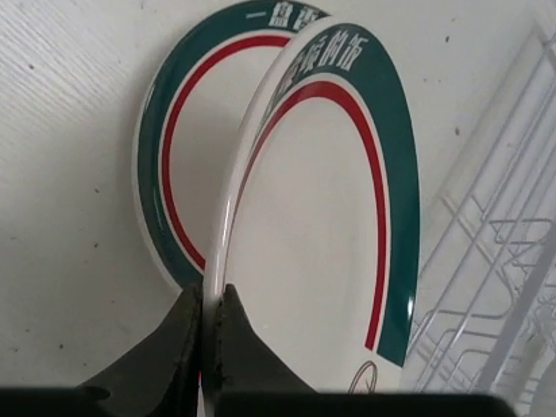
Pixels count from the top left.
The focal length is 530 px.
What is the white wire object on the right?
It is a wire rack or basket.

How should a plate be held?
Firmly but gently, by its rim.

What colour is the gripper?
The gripper is black.

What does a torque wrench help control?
How tightly a bolt is turned

i need the depth for the white plate near [328, 217]
Reply in plain English.
Its depth is about 234 mm.

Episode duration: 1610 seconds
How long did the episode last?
1610 seconds

